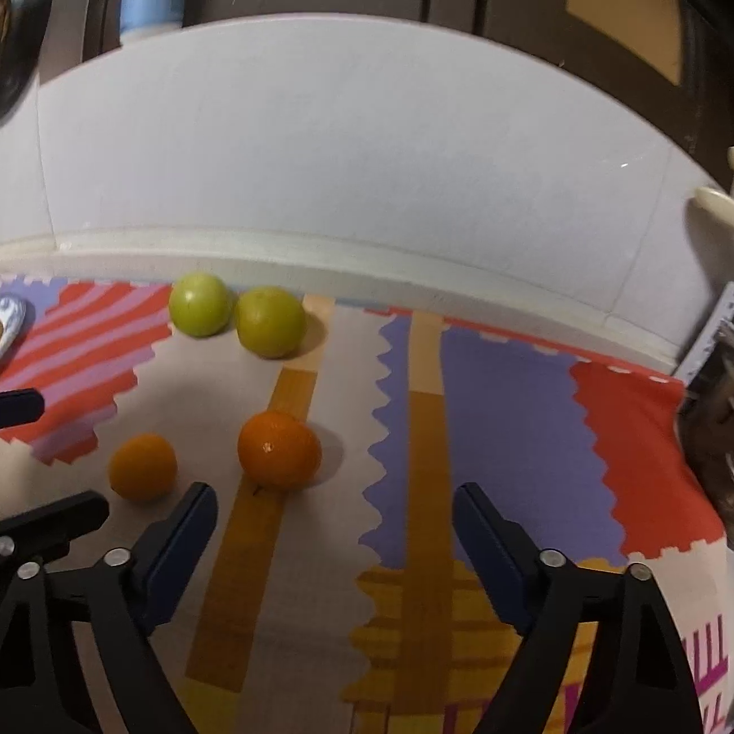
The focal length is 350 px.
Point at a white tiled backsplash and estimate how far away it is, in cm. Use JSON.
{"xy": [330, 169], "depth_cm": 21.6}
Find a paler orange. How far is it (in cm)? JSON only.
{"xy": [143, 467], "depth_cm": 14.2}
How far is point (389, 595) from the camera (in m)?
0.137
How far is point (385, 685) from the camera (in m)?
0.106
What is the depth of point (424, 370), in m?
0.247
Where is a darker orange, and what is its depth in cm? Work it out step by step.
Location: (279, 448)
Endpoints: (237, 442), (322, 459)
Size in the image = √((322 - 237)² + (459 - 442)²) = 87 px
Actual size ≈ 4.1 cm
Distance = focal length × actual size / size in the image = 350 × 4.1 / 87 = 16.5 cm
